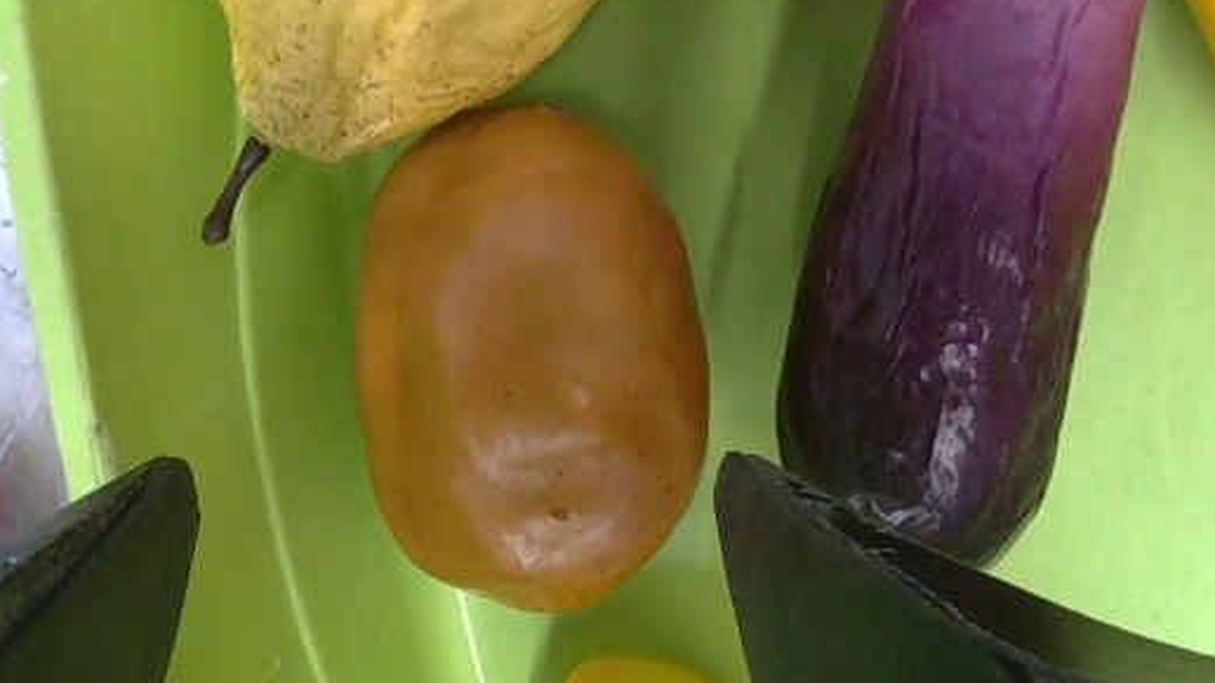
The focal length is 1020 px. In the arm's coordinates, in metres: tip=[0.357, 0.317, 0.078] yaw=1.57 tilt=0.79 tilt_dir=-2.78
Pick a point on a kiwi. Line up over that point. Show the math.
Kiwi: at (530, 356)
Where the gripper would land: (488, 454)
Offset right in the picture ≈ 0.007 m
Offset up in the picture ≈ 0.016 m
Picture right, in the arm's axes = (cos(yaw), sin(yaw)) = (cos(1.57), sin(1.57)) = (0.001, 1.000)
Picture up, in the arm's axes = (-sin(yaw), cos(yaw)) = (-1.000, 0.001)
Move = offset right · picture right + offset up · picture up = 0.007 · (0.001, 1.000) + 0.016 · (-1.000, 0.001) = (-0.016, 0.007) m
Target = tip + move = (0.357, 0.317) + (-0.016, 0.007) = (0.341, 0.324) m
Length of the move = √((-0.016)² + 0.007²) = 0.017 m
Already lined up (within 0.02 m)? 0.017 < 0.02, so yes
